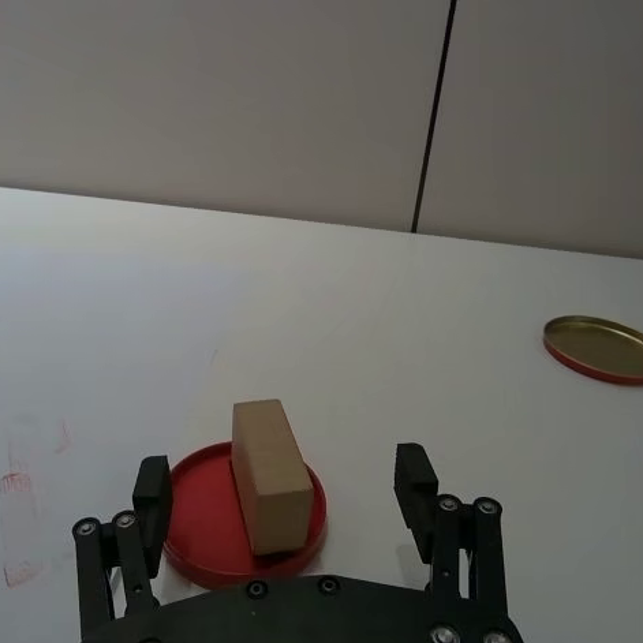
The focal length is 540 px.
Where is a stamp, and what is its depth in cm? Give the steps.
Position in the image: (272, 470)
Endpoints: (257, 400), (287, 552)
Apparent size = √((287 - 257)² + (552 - 400)²) = 155 px
Physical size ≈ 5.3 cm
Depth = focal length · physical size / apparent size = 540 · 5.3 / 155 = 18.5 cm
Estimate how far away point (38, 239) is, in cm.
42.9
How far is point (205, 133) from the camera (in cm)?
47.0
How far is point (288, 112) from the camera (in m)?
0.447
